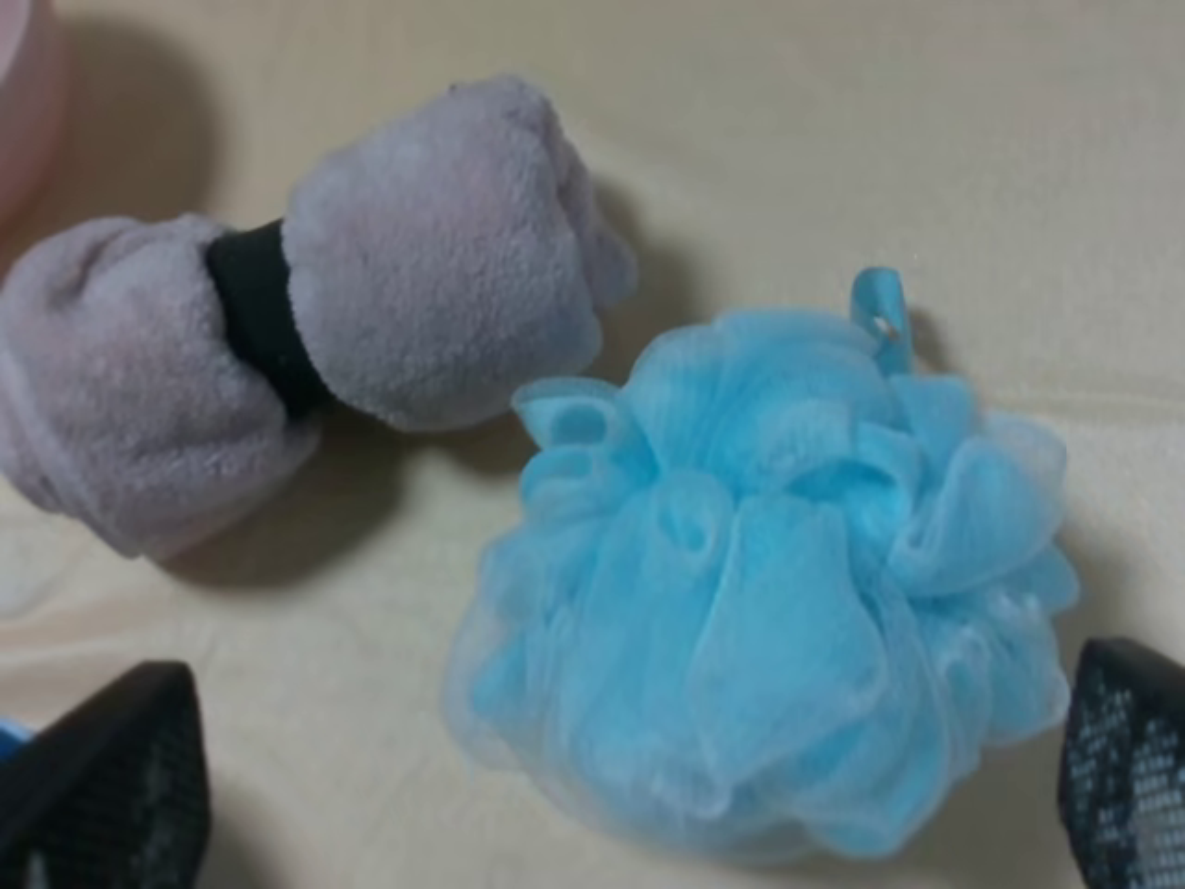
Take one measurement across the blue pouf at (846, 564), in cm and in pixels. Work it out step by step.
True size ≈ 13.8 cm
Edge pixels: (482, 564), (1071, 564)
Size in the image = 1071 − 482 = 589 px
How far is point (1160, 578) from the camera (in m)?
0.333
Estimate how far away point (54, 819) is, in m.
0.084
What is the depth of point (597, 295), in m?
0.328
